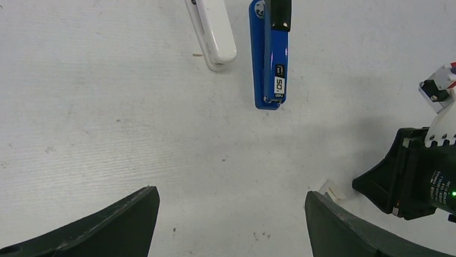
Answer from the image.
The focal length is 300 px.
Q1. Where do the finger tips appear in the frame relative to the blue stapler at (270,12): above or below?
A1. below

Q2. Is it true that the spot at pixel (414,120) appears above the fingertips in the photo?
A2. yes

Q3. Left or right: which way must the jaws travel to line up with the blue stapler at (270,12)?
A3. right

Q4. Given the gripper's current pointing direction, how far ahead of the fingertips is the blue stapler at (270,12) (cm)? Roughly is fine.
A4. 27

